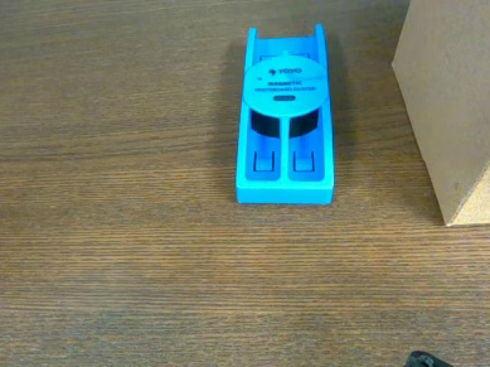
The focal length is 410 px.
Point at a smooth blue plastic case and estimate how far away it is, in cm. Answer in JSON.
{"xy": [286, 157], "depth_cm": 22.6}
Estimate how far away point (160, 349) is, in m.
0.202
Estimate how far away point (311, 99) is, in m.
0.238
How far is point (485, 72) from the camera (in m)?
0.165
